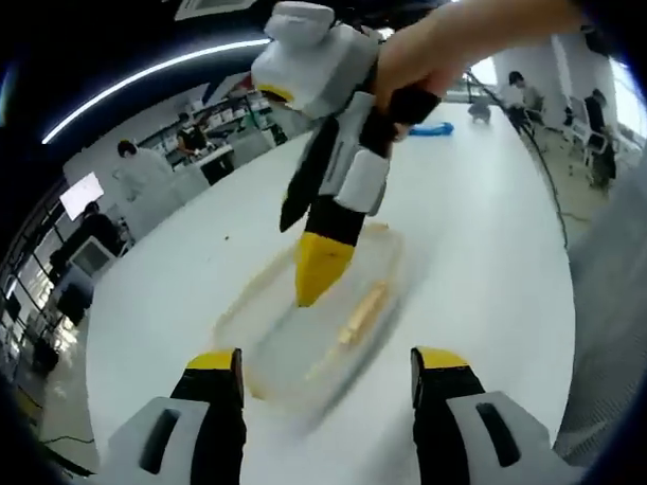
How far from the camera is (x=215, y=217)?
1.935 ft

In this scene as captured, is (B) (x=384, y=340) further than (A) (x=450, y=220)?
No

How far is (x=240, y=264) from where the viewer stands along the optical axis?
36.4 cm

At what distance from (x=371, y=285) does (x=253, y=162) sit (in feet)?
3.42

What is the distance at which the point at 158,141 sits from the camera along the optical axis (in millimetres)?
3220

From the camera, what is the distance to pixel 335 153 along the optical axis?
4.81 inches

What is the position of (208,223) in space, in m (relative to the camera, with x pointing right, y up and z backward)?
(-0.323, 0.053, -0.571)

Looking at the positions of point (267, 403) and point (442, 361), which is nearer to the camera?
point (442, 361)

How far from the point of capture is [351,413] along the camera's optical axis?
145mm

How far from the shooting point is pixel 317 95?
10.9 centimetres

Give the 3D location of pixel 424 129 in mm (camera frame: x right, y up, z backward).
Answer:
(348, 393, -655)

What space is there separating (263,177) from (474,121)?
990 millimetres

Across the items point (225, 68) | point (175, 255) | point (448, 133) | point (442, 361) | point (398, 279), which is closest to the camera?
point (442, 361)

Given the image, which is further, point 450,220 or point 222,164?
point 222,164

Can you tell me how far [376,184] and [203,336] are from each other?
0.28 meters

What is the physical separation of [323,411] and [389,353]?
3.12 inches

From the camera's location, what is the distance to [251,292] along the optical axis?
298mm

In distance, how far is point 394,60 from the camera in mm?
98

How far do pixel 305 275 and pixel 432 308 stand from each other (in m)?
0.15

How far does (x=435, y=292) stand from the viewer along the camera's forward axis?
0.706 feet

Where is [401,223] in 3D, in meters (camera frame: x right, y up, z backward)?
(0.118, 0.028, -0.326)

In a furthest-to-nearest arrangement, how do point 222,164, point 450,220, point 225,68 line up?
1. point 225,68
2. point 222,164
3. point 450,220

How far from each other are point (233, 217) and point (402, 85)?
513 mm
